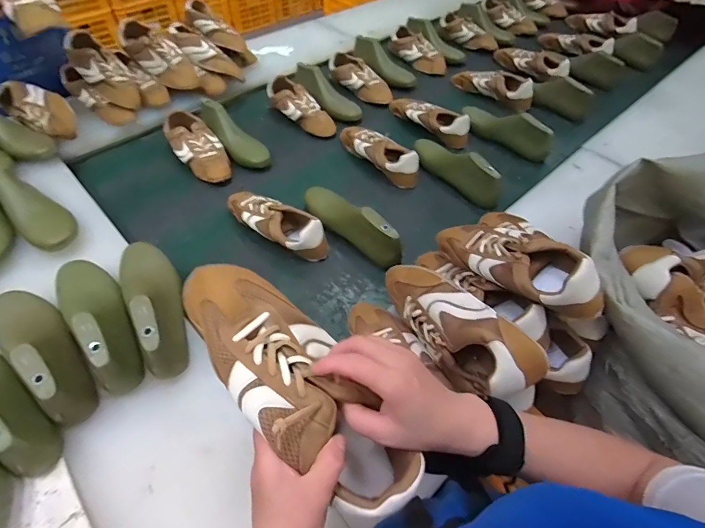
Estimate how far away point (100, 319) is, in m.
0.59
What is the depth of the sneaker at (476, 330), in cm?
56.7
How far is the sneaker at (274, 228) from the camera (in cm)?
84.1
